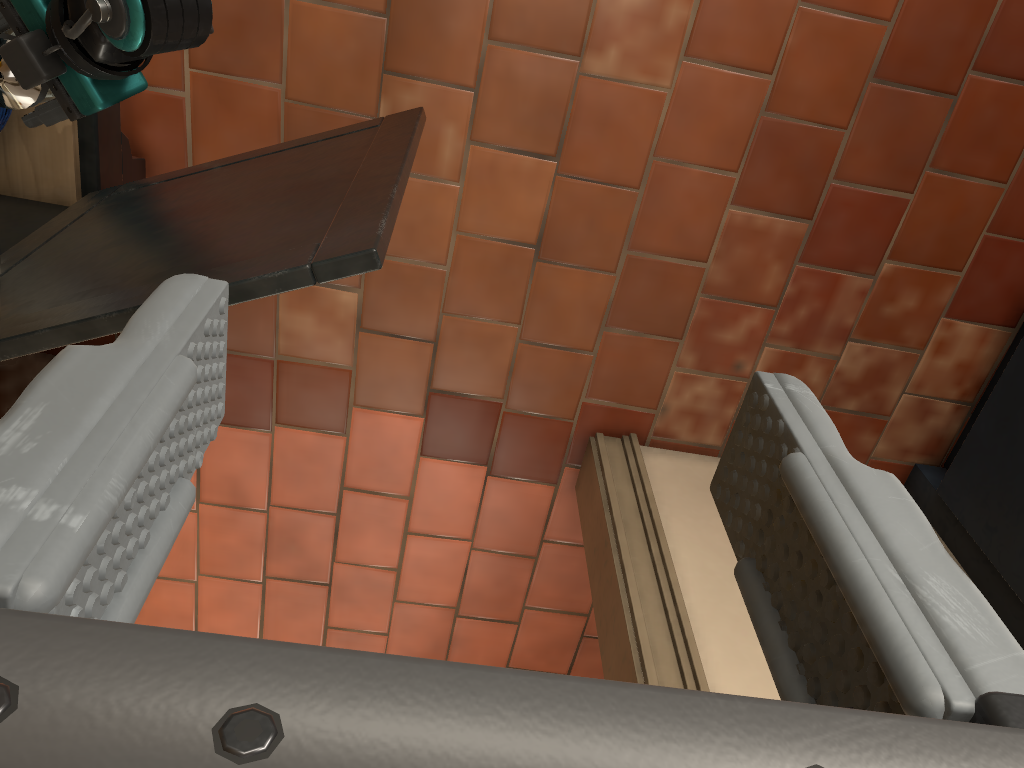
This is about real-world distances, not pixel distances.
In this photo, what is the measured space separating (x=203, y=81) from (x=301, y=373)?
53.1cm

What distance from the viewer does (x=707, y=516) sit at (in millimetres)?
1482

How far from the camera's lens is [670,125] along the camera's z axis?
1.336 metres

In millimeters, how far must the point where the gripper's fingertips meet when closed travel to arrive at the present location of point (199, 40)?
523

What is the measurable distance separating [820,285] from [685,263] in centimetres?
25.3

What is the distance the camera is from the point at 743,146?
1356mm

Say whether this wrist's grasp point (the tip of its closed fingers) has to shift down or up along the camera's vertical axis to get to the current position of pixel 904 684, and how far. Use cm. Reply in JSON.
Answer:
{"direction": "down", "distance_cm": 3.2}

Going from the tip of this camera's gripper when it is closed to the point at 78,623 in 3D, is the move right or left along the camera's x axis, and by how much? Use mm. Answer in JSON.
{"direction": "left", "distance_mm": 28}

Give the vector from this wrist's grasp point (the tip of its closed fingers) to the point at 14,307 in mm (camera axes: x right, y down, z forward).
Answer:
(-453, -72, 601)

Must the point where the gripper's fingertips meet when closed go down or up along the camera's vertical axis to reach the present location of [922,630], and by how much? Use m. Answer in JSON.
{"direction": "down", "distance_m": 0.028}

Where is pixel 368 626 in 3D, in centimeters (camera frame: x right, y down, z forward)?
(-32.8, 55.4, 187.7)

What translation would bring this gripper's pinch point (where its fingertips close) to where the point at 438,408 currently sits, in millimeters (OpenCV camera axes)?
(-138, 46, 1439)

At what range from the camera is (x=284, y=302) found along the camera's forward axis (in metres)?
1.473

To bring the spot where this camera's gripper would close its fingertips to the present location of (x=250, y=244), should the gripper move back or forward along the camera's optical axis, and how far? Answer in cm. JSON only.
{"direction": "forward", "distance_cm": 59.2}

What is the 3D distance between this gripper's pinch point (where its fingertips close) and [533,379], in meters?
1.413

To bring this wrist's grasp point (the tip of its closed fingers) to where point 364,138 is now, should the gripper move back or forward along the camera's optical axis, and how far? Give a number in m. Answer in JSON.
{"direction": "forward", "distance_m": 0.881}

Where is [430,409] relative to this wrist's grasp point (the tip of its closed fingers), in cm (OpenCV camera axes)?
(-15.4, 4.8, 143.9)

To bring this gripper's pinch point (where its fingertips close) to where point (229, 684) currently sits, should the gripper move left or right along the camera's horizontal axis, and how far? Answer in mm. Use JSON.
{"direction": "left", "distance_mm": 16}

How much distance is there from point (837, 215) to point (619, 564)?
707 millimetres

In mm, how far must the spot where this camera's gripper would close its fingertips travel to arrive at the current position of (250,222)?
725
